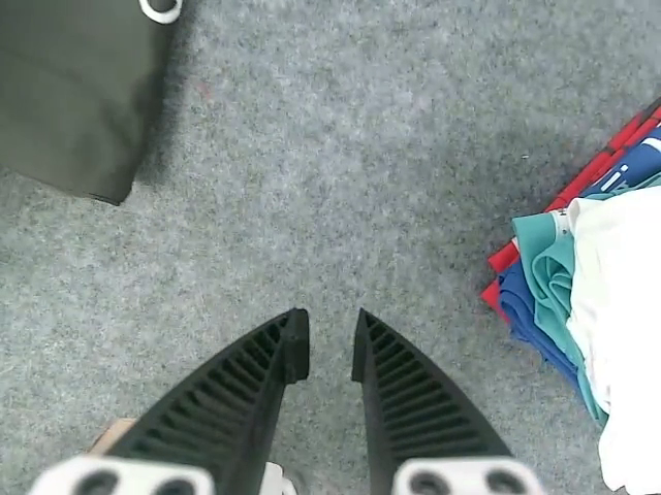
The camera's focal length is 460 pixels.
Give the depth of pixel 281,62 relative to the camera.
Roughly 9.7 in from the viewpoint.
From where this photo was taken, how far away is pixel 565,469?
Around 11.4 in.
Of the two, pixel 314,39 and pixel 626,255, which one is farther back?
Pixel 314,39 is further.
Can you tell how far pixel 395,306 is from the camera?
Looks like 10.5 in.
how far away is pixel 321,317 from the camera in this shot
Somewhere near 10.4 in.
